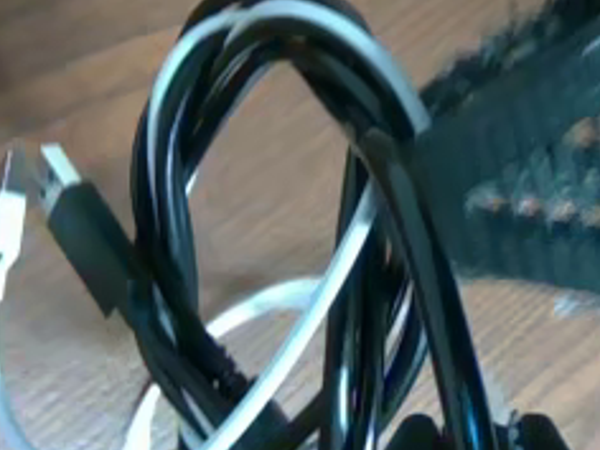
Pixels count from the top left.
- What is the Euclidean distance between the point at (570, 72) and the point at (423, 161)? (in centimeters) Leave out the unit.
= 2.4
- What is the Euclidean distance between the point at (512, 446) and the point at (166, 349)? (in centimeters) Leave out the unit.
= 9.5
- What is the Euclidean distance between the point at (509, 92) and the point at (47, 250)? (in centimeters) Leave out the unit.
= 18.7
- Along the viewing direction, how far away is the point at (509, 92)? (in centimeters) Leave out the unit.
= 10.5
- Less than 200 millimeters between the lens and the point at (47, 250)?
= No
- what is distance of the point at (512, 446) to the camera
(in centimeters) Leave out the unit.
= 8.2
